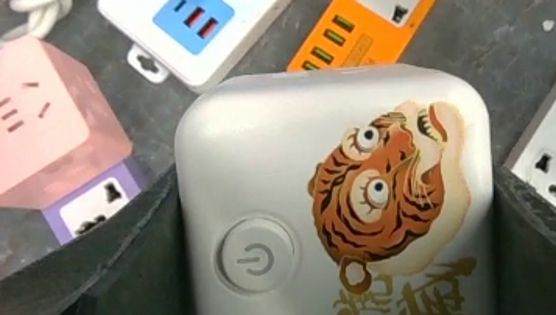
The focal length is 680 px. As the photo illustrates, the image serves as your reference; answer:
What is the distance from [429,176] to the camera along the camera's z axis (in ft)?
0.38

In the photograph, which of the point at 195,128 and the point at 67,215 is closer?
the point at 195,128

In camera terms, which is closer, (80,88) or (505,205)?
(505,205)

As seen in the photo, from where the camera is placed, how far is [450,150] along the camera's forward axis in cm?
11.7

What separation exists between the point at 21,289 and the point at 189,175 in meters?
0.04

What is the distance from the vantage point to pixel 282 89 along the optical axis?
0.12 meters

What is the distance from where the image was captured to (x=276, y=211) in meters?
0.12

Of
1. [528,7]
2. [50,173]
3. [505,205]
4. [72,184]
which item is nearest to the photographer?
[505,205]

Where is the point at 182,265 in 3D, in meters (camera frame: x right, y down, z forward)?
(-0.016, 0.018, 0.121)

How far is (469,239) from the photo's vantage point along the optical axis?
119 millimetres

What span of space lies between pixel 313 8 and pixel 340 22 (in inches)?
1.55

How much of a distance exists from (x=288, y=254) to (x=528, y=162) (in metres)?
0.27

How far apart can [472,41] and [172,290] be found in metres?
0.33

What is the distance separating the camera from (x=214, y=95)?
12.1cm

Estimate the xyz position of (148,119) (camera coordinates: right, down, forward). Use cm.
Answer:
(-7.4, -2.3, 40.5)

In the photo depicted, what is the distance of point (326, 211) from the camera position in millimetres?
118

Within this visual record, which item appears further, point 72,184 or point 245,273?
point 72,184

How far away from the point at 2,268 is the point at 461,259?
0.34 meters

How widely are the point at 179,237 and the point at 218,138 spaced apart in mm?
18

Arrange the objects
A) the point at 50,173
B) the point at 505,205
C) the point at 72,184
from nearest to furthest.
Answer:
the point at 505,205, the point at 50,173, the point at 72,184

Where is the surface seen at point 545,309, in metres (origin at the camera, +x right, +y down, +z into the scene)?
(0.037, 0.021, 0.090)

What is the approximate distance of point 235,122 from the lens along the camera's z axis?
0.386 ft

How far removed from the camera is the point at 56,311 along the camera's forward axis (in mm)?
76
